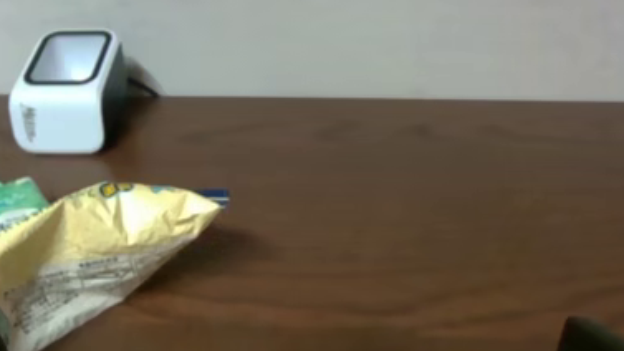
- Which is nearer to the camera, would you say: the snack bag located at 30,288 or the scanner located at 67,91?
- When the snack bag located at 30,288 and the scanner located at 67,91 are compared by distance to the camera, the closer is the snack bag.
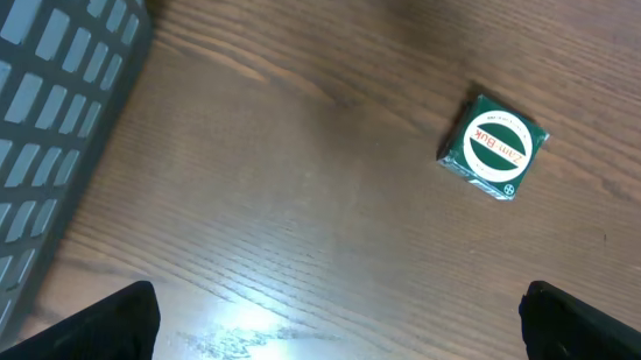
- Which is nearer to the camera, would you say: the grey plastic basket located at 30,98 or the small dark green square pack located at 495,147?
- When the grey plastic basket located at 30,98 and the small dark green square pack located at 495,147 are compared by distance to the camera, the closer is the grey plastic basket.
